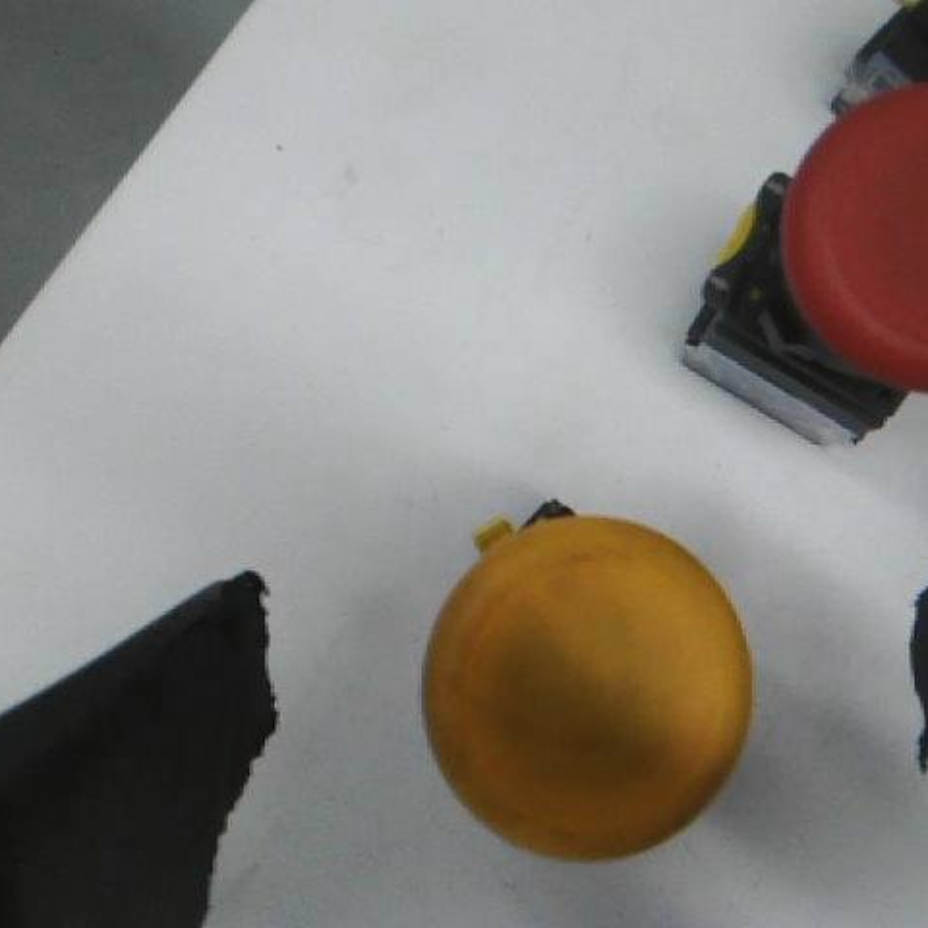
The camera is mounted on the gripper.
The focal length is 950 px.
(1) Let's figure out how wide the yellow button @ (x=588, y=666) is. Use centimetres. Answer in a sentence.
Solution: The yellow button @ (x=588, y=666) is roughly 3.8 cm across.
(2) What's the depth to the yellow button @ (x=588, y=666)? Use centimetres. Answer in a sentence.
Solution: Looking through the camera, the yellow button @ (x=588, y=666) is about 10.8 cm away.
